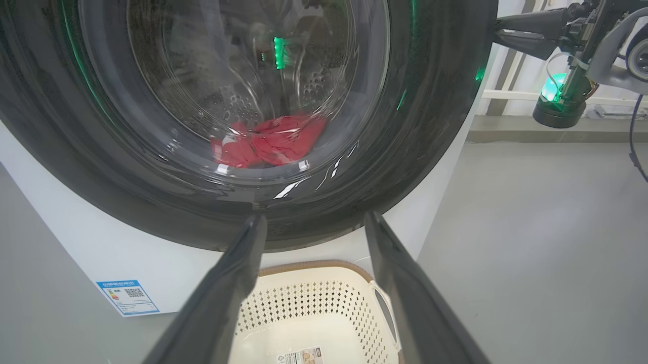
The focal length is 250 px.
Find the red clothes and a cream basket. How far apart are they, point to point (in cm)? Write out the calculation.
Red clothes: at (269, 141), depth: about 37.8 cm
Cream basket: at (314, 267), depth: about 45.7 cm
Offset across the image: about 22.6 cm
Depth offset = 45.7 - 37.8 = 7.9 cm
Straight-line distance = sqrt(offset across the image^2 + depth offset^2) = sqrt(22.6^2 + 7.9^2) = 23.9 cm
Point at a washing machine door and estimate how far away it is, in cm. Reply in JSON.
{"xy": [152, 167], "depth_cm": 29.5}
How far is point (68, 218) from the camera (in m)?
0.324
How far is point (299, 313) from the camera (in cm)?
51.0
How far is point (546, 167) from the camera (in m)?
1.159
